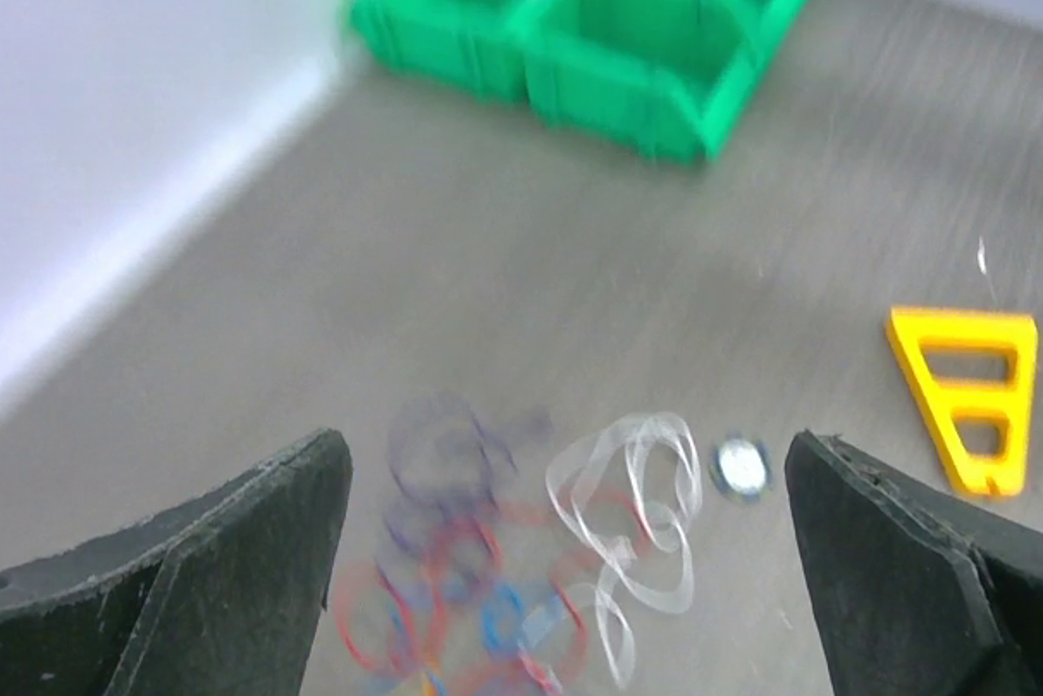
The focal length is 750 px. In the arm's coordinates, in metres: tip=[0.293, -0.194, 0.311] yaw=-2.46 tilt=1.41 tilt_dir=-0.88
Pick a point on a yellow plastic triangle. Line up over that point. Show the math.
Yellow plastic triangle: at (925, 329)
Spot straight below the gripper: (607, 671)
Error right in the picture ~ 0.218 m
Error up in the picture ~ 0.211 m
Picture right, in the arm's axes = (cos(yaw), sin(yaw)) = (cos(-2.46), sin(-2.46)) = (-0.777, -0.630)
Picture up, in the arm's axes = (-sin(yaw), cos(yaw)) = (0.630, -0.777)
Move = error right * picture right + error up * picture up = 0.218 * (-0.777, -0.630) + 0.211 * (0.630, -0.777) = (-0.036, -0.301) m
Target = tip + move = (0.293, -0.194) + (-0.036, -0.301) = (0.257, -0.495) m
Distance to move = sqrt((-0.036)**2 + (-0.301)**2) = 0.303 m
Lined up to begin with (within 0.02 m)? 0.303 >= 0.02, so no
